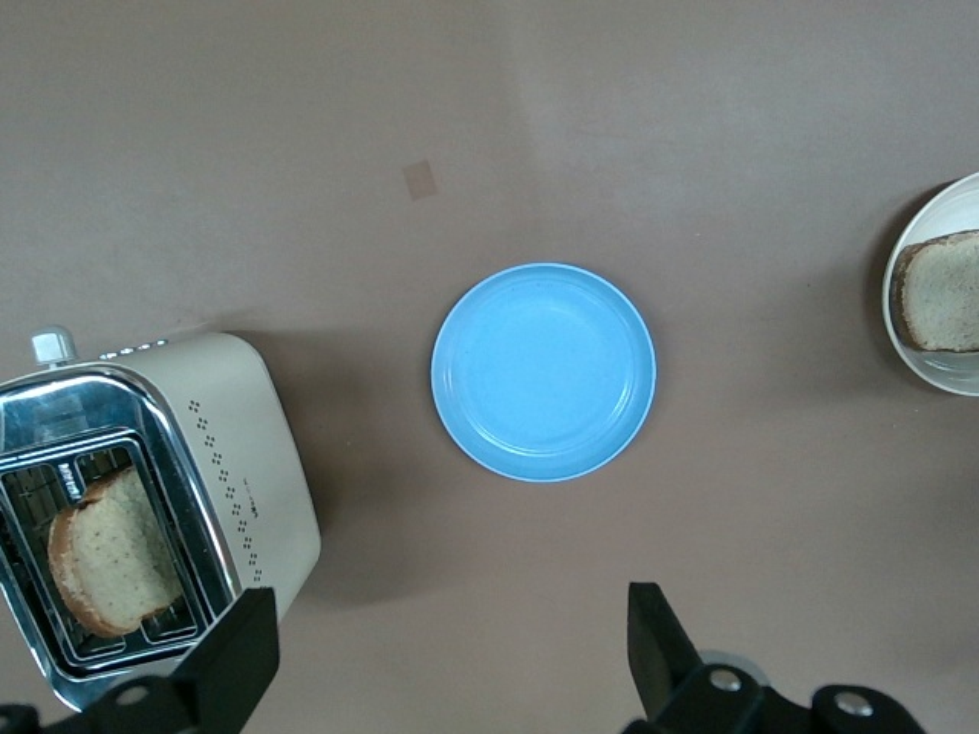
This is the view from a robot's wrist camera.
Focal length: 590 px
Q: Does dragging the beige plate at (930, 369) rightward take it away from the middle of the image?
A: yes
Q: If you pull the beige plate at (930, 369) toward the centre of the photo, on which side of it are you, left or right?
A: left
